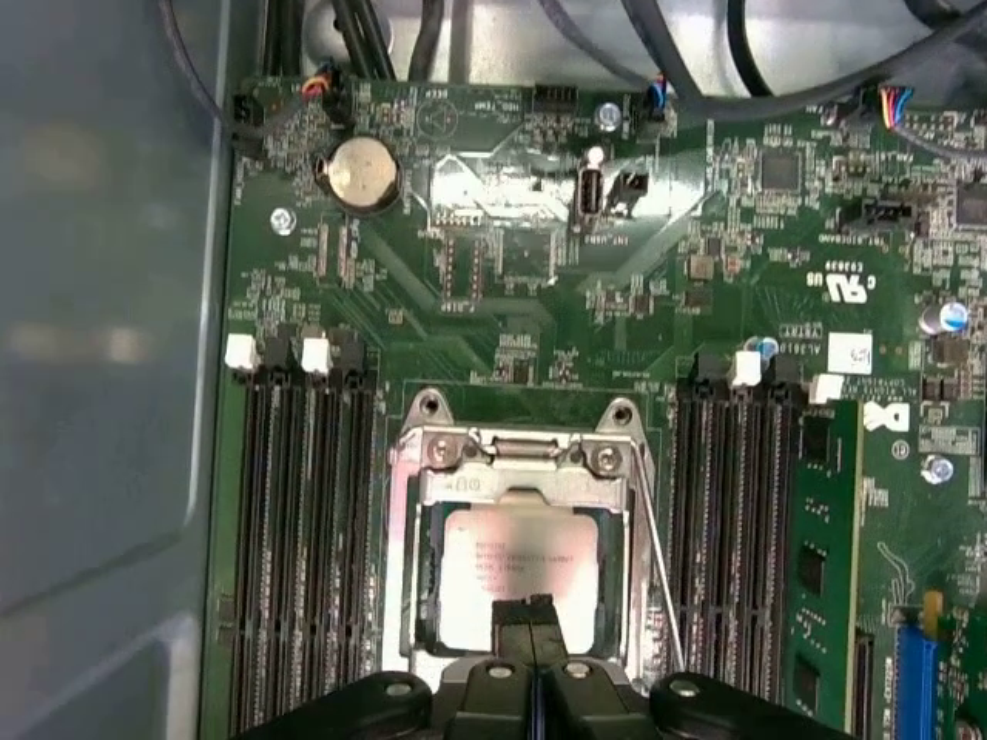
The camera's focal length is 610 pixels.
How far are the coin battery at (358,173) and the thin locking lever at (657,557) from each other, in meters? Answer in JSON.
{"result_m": 0.139}
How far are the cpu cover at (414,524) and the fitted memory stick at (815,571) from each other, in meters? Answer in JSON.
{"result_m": 0.108}
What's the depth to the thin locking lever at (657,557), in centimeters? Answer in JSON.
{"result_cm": 17.4}
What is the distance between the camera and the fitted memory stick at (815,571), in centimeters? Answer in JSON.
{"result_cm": 15.8}
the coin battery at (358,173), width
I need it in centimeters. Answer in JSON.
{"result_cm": 2.2}
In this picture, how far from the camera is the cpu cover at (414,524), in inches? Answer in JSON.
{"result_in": 6.9}
